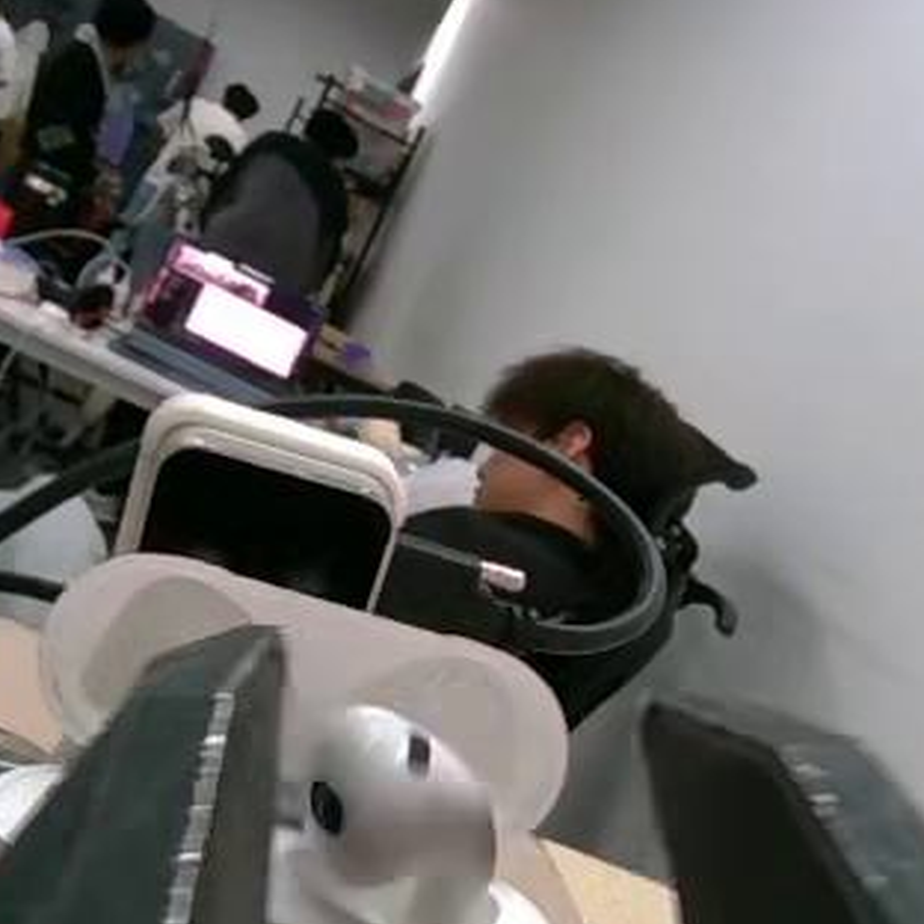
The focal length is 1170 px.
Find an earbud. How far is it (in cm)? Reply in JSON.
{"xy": [404, 830], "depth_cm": 11.7}
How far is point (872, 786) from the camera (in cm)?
7.7
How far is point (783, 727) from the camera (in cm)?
8.4
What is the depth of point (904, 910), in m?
0.07
